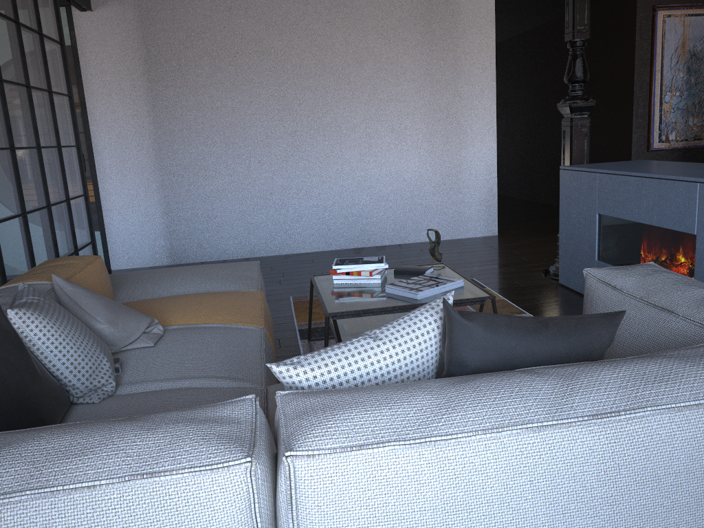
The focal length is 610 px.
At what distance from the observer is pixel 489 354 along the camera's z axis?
133cm

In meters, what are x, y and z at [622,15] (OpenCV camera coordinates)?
(2.86, -2.67, 6.44)

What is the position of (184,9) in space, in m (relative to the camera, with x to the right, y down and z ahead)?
(-1.53, -2.36, 5.58)

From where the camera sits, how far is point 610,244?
3.69 meters

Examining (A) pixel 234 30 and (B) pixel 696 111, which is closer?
(A) pixel 234 30

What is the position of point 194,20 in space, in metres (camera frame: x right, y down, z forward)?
(-1.44, -2.28, 5.61)

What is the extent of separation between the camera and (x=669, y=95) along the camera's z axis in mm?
6383

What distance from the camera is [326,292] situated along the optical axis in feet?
9.67

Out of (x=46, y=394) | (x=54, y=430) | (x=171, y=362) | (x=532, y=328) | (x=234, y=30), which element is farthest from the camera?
(x=234, y=30)

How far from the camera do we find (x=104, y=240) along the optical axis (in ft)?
19.3

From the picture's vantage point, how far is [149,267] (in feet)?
19.6

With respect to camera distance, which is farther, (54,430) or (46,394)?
(46,394)

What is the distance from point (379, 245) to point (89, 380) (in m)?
4.61

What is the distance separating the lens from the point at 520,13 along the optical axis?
7.26m

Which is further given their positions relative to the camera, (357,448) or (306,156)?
(306,156)

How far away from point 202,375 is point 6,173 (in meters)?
2.13

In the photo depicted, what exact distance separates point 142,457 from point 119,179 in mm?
5259

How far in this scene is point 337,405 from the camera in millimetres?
1110

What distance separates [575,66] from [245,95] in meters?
3.01

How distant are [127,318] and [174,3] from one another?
4.27 meters

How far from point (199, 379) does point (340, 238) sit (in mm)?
4315

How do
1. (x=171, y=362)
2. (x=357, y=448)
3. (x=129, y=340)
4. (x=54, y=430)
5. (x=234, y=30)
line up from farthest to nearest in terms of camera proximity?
(x=234, y=30) → (x=129, y=340) → (x=171, y=362) → (x=54, y=430) → (x=357, y=448)

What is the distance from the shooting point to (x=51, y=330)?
1799 mm
